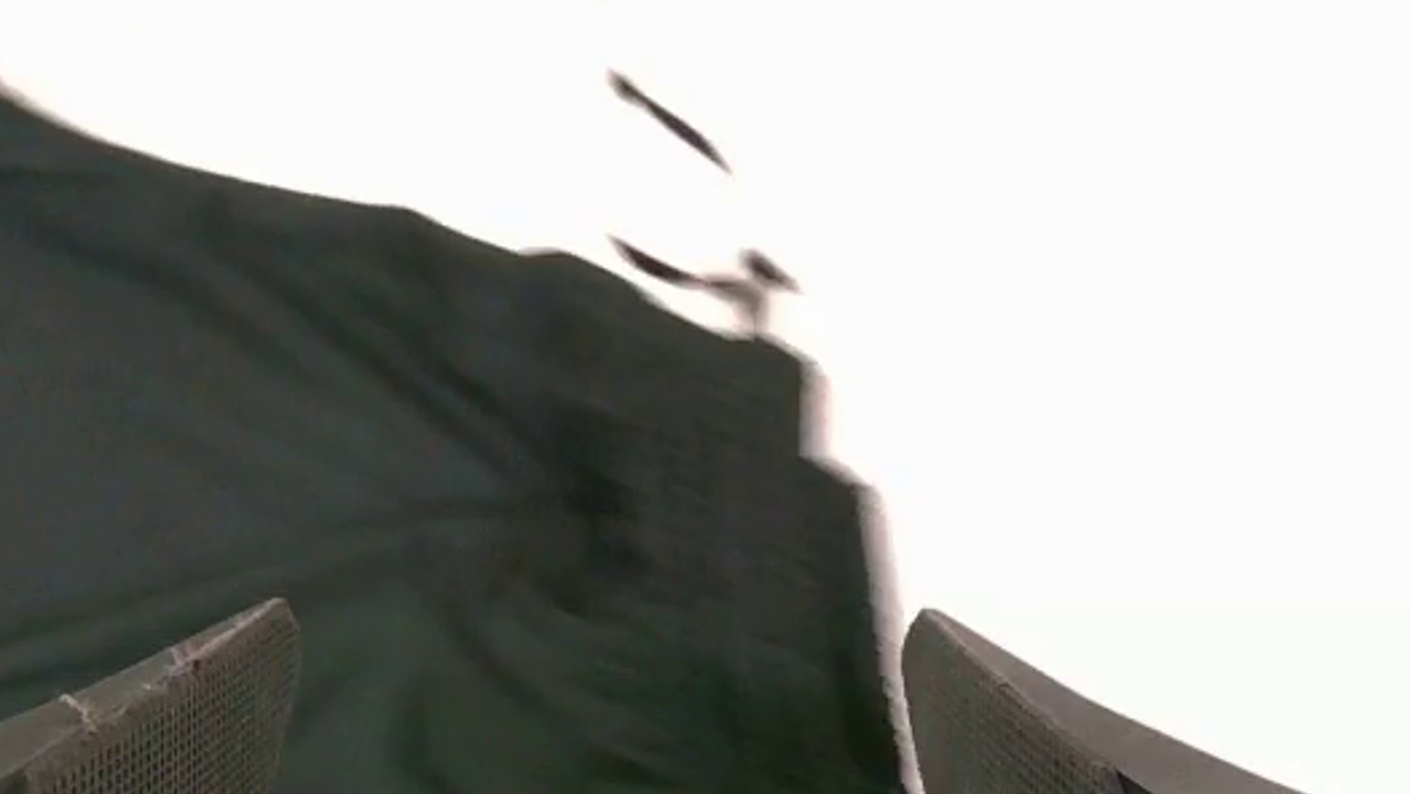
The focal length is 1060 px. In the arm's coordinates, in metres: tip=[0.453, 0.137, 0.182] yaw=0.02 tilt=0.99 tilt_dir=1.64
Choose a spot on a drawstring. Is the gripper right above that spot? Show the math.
Drawstring: pixel (749, 288)
Going straight down, the gripper lands at: (656, 629)
Offset right in the picture ≈ 0.027 m
Offset up in the picture ≈ 0.104 m
Picture right, in the arm's axes = (cos(yaw), sin(yaw)) = (cos(0.02), sin(0.02)) = (1.000, 0.020)
Picture up, in the arm's axes = (-sin(yaw), cos(yaw)) = (-0.020, 1.000)
Move = offset right × picture right + offset up × picture up = 0.027 × (1.000, 0.020) + 0.104 × (-0.020, 1.000) = (0.025, 0.105) m
Goal = tip + move = (0.453, 0.137) + (0.025, 0.105) = (0.478, 0.242) m
Length of the move = √(0.025² + 0.105²) = 0.108 m
Lined up (within 0.02 m)? 0.108 ≥ 0.02, so no
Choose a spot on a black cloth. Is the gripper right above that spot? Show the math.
Black cloth: pixel (92, 395)
Going straight down, the gripper lands at: (656, 629)
Offset right in the picture ≈ -0.172 m
Offset up in the picture ≈ 0.069 m
Picture right, in the arm's axes = (cos(yaw), sin(yaw)) = (cos(0.02), sin(0.02)) = (1.000, 0.020)
Picture up, in the arm's axes = (-sin(yaw), cos(yaw)) = (-0.020, 1.000)
Move = offset right × picture right + offset up × picture up = -0.172 × (1.000, 0.020) + 0.069 × (-0.020, 1.000) = (-0.173, 0.066) m
Goal = tip + move = (0.453, 0.137) + (-0.173, 0.066) = (0.280, 0.203) m
Length of the move = √((-0.173)² + 0.066²) = 0.185 m
Lined up (within 0.02 m)? 0.185 ≥ 0.02, so no
